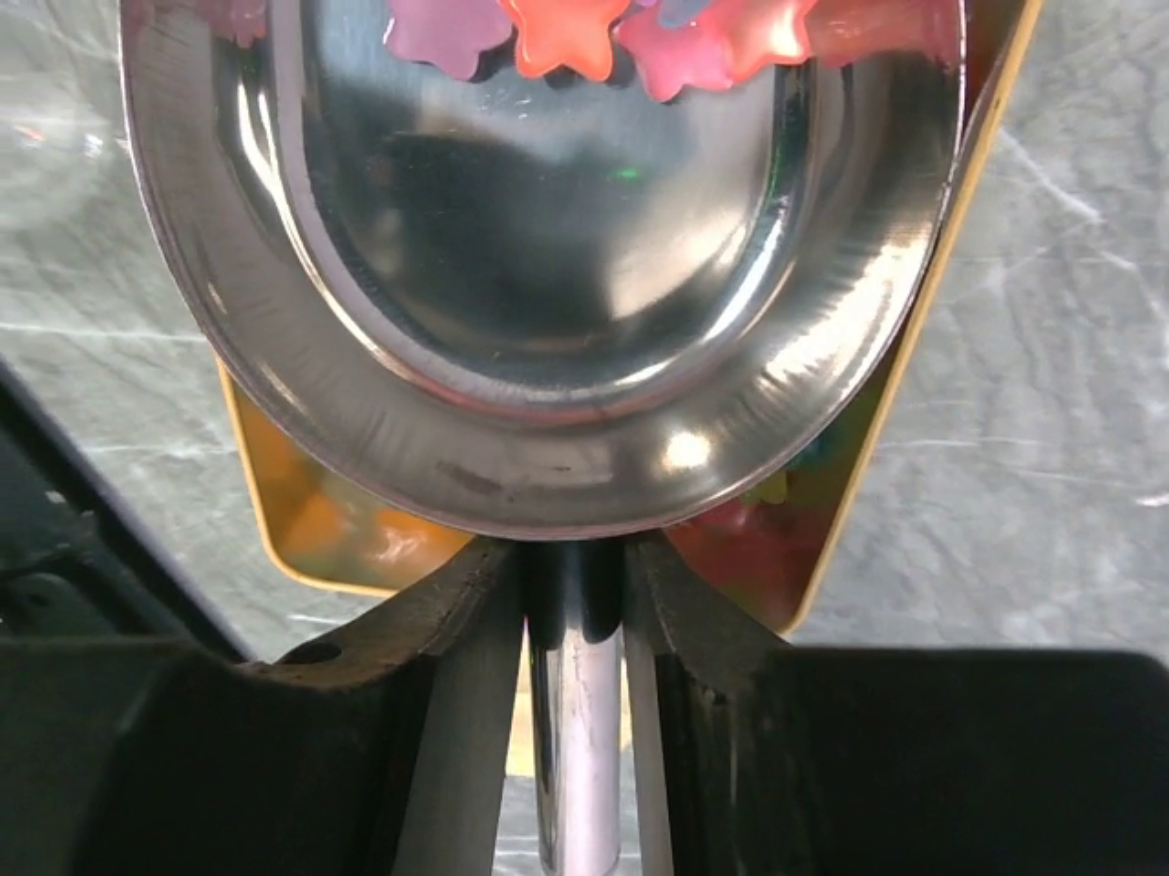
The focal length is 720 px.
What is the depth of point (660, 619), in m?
0.087
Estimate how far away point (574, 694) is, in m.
0.127
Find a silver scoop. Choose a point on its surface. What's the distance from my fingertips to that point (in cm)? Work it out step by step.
Where the fingertips would meet: pixel (572, 524), depth ≈ 14.9 cm
Silver scoop: pixel (554, 309), depth ≈ 12.1 cm
Ahead = object depth − fingertip depth = 12.1 − 14.9 = -2.8 cm
Right of the fingertips ≈ -0.2 cm
Down from the fingertips ≈ -4.0 cm
Distance = √(ahead² + right² + down²) = √((-2.8)² + (-0.2)² + (-4.0)²) = 4.9 cm
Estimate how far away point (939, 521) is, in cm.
19.6
